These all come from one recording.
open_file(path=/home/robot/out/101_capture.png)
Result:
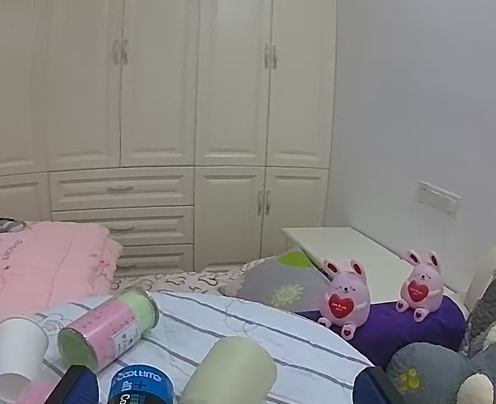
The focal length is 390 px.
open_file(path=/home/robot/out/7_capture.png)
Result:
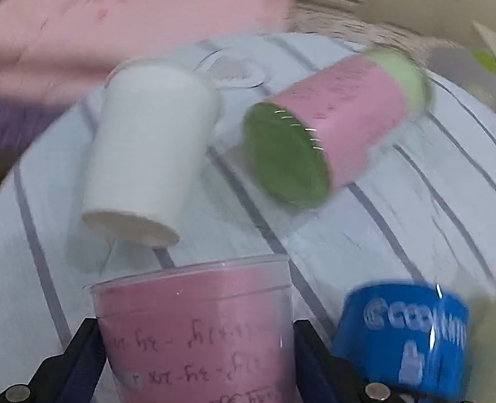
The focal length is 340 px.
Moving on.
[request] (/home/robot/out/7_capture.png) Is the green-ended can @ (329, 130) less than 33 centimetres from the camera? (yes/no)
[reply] Yes
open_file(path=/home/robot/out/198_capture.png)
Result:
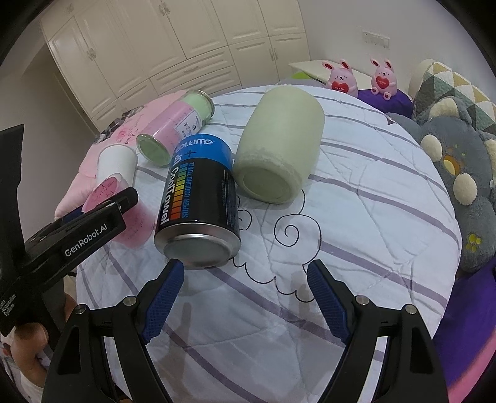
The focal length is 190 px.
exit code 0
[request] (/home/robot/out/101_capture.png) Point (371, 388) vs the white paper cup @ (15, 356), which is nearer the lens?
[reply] Point (371, 388)
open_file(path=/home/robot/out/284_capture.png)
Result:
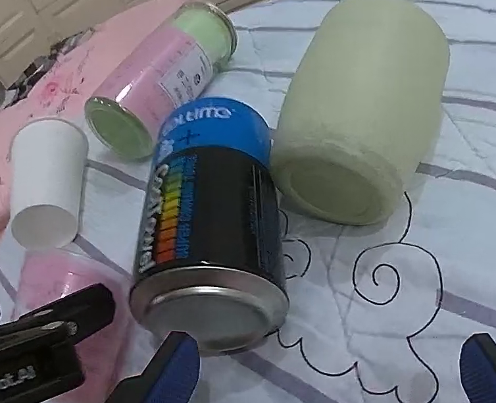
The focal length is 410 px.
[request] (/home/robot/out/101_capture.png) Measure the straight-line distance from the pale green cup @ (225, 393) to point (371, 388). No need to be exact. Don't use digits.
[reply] Twenty-five centimetres
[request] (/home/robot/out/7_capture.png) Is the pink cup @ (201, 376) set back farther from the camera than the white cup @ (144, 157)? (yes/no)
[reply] No
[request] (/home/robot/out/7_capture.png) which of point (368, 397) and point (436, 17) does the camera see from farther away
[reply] Point (436, 17)
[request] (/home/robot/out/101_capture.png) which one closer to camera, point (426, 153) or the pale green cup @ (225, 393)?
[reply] The pale green cup @ (225, 393)
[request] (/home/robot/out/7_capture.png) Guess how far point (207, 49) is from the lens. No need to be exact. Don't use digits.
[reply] Thirty centimetres
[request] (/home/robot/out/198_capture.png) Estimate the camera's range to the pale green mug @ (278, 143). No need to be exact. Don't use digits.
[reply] Fourteen centimetres
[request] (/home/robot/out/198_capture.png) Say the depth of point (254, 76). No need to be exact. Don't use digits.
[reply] One hundred fifty-three centimetres
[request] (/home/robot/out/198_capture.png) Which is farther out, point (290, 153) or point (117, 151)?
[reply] Point (117, 151)
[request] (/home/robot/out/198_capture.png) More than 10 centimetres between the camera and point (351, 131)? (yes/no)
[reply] Yes
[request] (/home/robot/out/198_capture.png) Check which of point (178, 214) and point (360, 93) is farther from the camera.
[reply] Point (360, 93)
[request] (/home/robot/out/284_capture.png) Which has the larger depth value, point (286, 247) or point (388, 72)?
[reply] Point (286, 247)
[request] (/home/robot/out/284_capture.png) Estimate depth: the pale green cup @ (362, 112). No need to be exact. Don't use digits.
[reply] Sixteen centimetres
